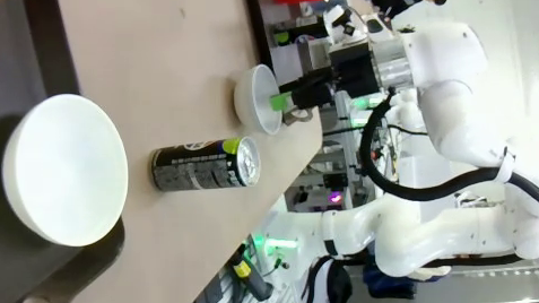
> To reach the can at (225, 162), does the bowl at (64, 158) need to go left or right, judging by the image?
Right
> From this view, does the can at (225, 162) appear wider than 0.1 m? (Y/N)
N
